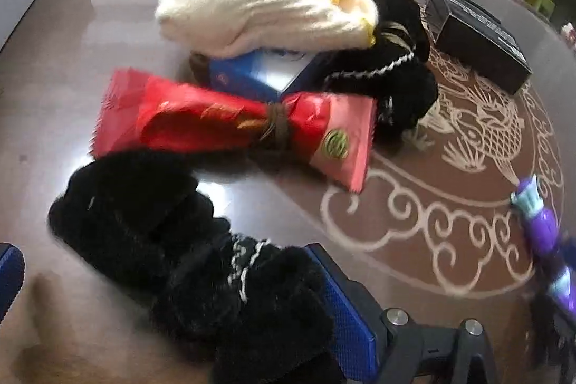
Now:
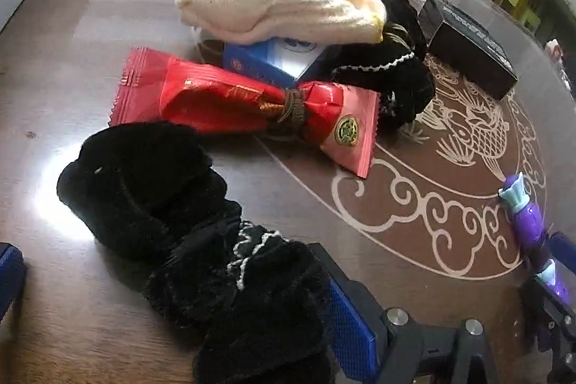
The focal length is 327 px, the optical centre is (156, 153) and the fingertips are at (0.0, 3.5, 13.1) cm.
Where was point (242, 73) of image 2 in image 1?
[225, 88]
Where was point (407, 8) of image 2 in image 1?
[407, 4]
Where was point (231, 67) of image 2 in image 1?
[217, 81]
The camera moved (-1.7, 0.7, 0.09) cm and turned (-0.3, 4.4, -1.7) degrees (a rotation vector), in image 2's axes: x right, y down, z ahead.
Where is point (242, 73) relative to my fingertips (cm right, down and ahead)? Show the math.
Same point in image 1: (225, 88)
Lens distortion: small
Corrected for the turn = (225, 88) rotated by (0.3, -4.4, 1.7) degrees = (201, 89)
Parallax in x = 201 - 242 = -41 px
Pixels from centre = 201 - 156 = 45 px
Depth = (focal length * move right - pixels from centre * move ahead) / parallax = (327 * (-1.7) - 45 * 0.09) / (-41) = (-555.9 - 4.05) / (-41) = -559.95 / (-41) = 13.7 cm
Right of the camera ≈ 3.8 cm
Down from the camera ≈ -3.6 cm
From the fingertips = (right, down, depth) - fingertips = (3.8, -3.6, 13.7) - (0.0, 3.5, 13.1) = (3.8, -7.1, 0.6) cm
Between the fingers? no
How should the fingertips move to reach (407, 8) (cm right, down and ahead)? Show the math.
Same point in image 1: (407, 4)
Lens distortion: too large to triangulate
Depth by eye ≈ 13.6 cm
Right of the camera ≈ 14.9 cm
Down from the camera ≈ -8.6 cm
From the fingertips = (right, down, depth) - fingertips = (14.9, -8.6, 13.6) - (0.0, 3.5, 13.1) = (14.9, -12.1, 0.5) cm
Between the fingers? no
